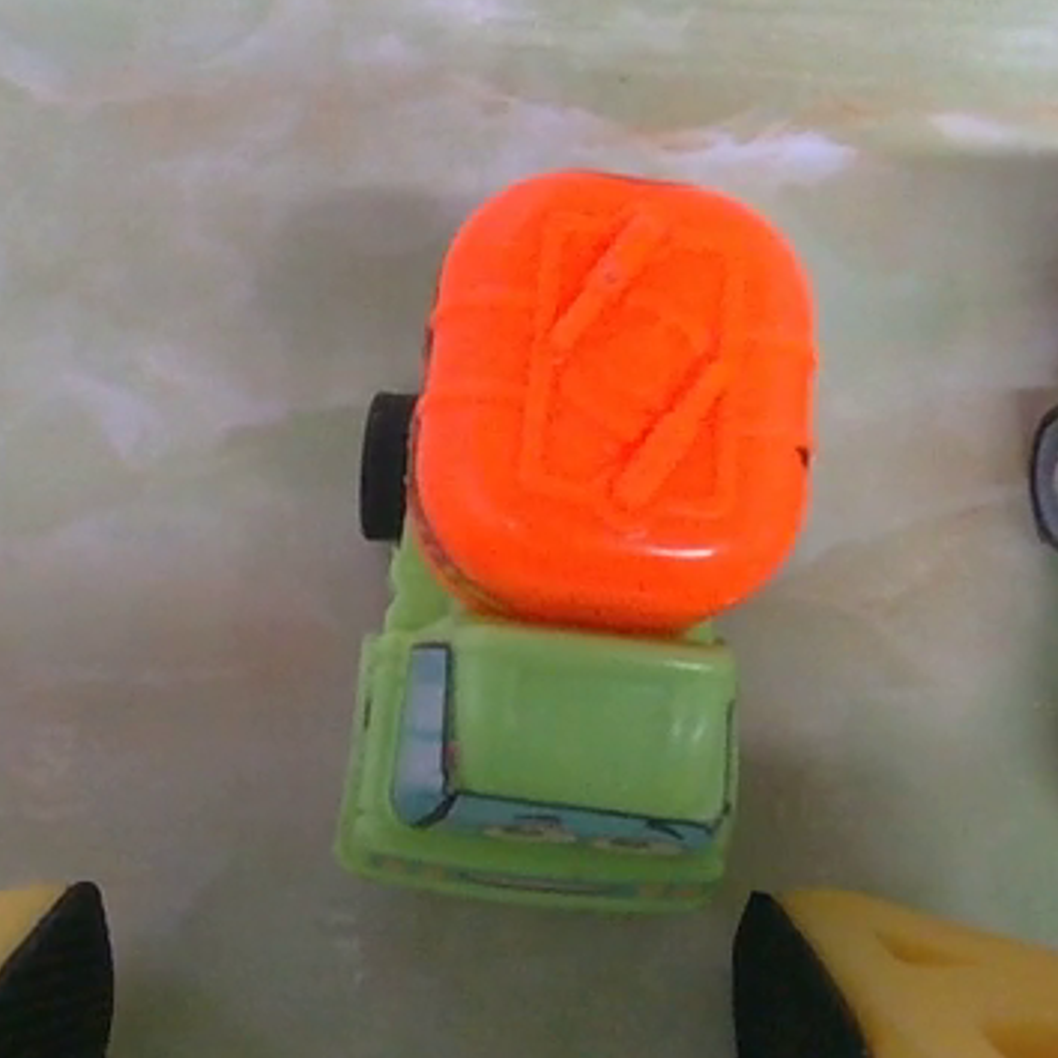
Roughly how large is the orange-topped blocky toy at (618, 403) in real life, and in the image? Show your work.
Actual size ≈ 2.8 cm
Edges: (588, 625), (649, 184)
Size in pixels = √((649 − 588)² + (625 − 184)²) = 445 px
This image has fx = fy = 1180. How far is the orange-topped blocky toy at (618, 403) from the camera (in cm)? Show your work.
Distance = focal length × actual size ÷ size in pixels = 1180 × 2.8 ÷ 445 = 7.4 cm
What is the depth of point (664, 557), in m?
0.071
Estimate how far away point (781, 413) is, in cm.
7.2
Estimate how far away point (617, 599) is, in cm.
7.2
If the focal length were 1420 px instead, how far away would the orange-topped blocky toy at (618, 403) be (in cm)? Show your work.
Distance = focal length × actual size ÷ size in pixels = 1420 × 2.8 ÷ 445 = 8.9 cm
